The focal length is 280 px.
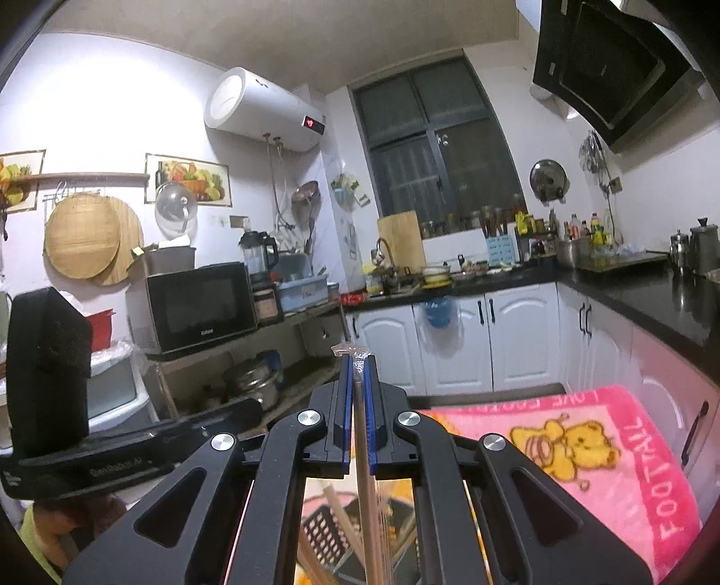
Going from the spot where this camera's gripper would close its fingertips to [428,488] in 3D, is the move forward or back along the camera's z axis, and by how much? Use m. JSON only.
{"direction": "back", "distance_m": 0.078}

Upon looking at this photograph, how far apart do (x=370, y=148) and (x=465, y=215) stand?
1.006m

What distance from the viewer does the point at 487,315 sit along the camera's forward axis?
1348 millimetres

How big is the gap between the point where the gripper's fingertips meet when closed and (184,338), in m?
0.885

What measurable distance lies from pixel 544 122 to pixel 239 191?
7.284 ft

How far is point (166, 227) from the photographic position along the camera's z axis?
107.5cm

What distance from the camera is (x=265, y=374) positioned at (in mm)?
1101

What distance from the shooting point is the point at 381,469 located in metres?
0.066

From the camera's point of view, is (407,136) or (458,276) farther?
(407,136)

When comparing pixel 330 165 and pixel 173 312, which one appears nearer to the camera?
pixel 173 312

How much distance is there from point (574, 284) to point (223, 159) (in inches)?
77.48

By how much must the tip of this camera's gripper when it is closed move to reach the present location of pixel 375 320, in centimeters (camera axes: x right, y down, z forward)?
(10.7, 11.1, 151.3)

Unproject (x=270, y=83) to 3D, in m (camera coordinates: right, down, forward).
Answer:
(-0.530, -1.290, 1.255)

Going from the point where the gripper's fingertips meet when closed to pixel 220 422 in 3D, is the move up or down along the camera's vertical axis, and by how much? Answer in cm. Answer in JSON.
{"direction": "down", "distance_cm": 2.8}

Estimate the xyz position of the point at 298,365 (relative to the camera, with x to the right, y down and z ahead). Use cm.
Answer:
(-36.9, 43.9, 167.4)

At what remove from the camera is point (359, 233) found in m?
2.191

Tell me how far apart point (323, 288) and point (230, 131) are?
1.163 meters

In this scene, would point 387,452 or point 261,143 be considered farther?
point 261,143

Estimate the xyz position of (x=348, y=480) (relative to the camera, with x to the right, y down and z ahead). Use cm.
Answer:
(-1.5, 33.8, 42.5)

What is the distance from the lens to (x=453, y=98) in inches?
69.73

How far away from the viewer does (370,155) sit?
2.152 m

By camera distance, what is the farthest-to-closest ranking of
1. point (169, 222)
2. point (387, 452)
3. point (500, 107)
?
point (500, 107) > point (169, 222) > point (387, 452)

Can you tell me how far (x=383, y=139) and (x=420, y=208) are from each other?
712mm

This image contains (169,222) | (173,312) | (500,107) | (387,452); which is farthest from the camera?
(500,107)

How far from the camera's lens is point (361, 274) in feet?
7.167

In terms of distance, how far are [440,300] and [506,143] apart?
1.359 metres

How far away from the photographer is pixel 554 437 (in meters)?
0.363
